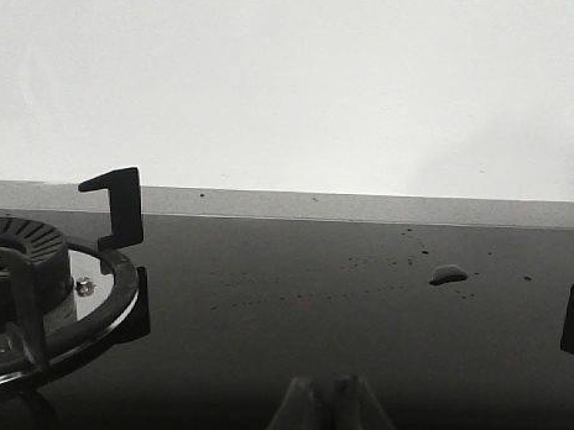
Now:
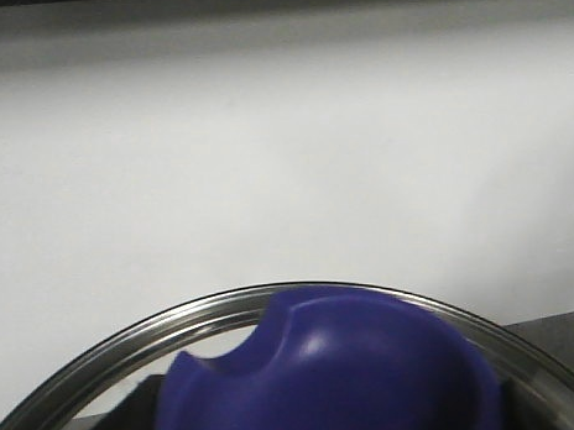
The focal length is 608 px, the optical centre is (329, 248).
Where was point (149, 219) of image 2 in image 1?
[348, 10]
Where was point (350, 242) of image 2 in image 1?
[501, 70]
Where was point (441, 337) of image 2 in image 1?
moved
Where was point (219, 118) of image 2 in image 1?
out of view
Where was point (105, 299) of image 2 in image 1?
[301, 80]
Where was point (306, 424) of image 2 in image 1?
out of view
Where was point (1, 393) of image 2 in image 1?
[206, 152]
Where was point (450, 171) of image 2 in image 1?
out of view
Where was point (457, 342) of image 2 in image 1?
moved
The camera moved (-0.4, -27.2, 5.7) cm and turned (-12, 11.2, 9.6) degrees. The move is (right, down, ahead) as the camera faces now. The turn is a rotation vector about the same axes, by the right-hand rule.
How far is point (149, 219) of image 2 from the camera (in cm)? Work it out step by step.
Same point in image 1: (348, 10)
Lens distortion: small
Without the rotation = (348, 10) rotated by (12, -11.2, -9.6) degrees = (166, -149)
Shift in y = -149 - 219 = -368 px
Pixels from centre = -149 - 248 = -397 px
Depth = (focal length × move down - pixels from centre × move ahead) / shift = (608 × (-27.2) - (-397) × 5.7) / (-368) = (-16537.6 - (-2262.9)) / (-368) = -14274.7 / (-368) = 38.8 cm
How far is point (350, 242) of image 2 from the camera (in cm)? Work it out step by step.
Same point in image 1: (501, 70)
Lens distortion: small
Without the rotation = (501, 70) rotated by (12, -11.2, -9.6) degrees = (343, -90)
Shift in y = -90 - 242 = -332 px
Pixels from centre = -90 - 248 = -338 px
Depth = (focal length × move down - pixels from centre × move ahead) / shift = (608 × (-27.2) - (-338) × 5.7) / (-332) = (-16537.6 - (-1926.6)) / (-332) = -14611 / (-332) = 44.0 cm
